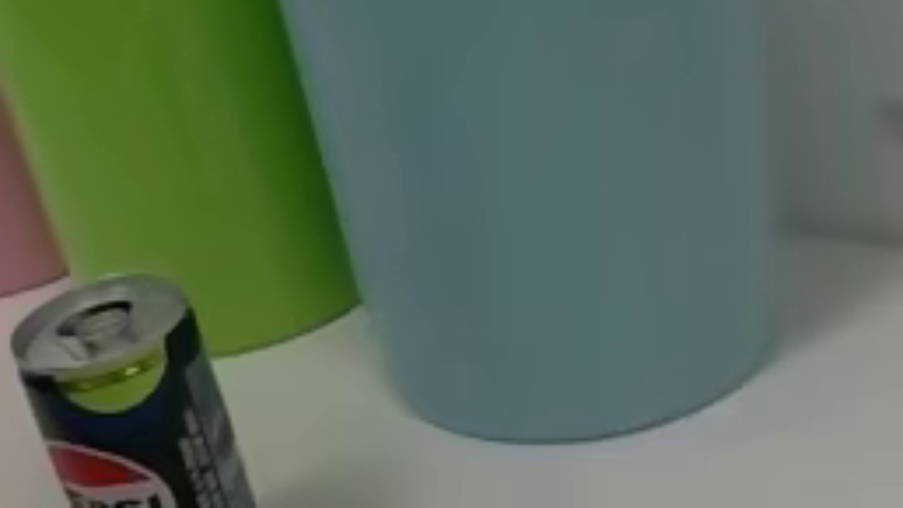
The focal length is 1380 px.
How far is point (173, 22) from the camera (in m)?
0.511
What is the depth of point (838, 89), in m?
0.512
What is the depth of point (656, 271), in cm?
43.6
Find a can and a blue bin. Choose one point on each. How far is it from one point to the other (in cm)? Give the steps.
Can: pixel (145, 460), depth ~ 38.1 cm
Blue bin: pixel (526, 57), depth ~ 40.3 cm
Difference in the image plane ~ 15.9 cm
Depth difference = 40.3 - 38.1 = 2.2 cm
Distance = sqrt(difference in the image plane**2 + depth difference**2) = sqrt(15.9**2 + 2.2**2) = 16.1 cm
